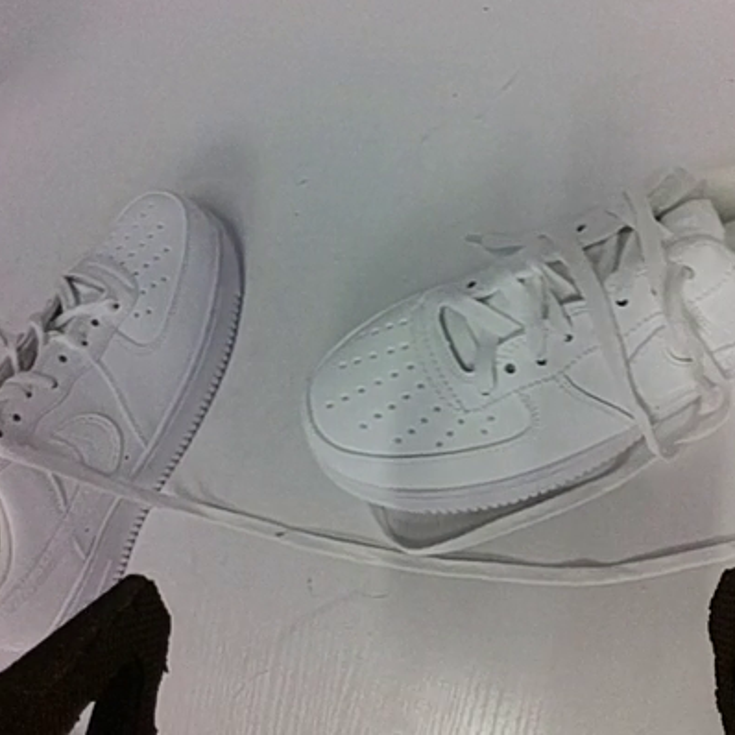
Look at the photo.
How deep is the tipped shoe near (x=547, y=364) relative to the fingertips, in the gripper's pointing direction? 0.146 m
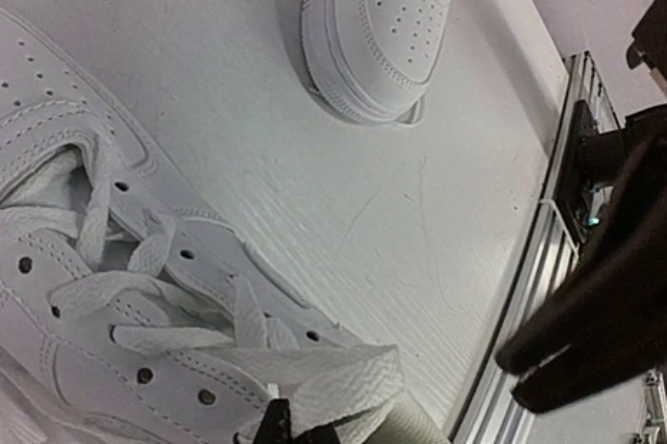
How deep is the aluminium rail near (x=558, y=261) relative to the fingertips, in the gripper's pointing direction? 0.288 m
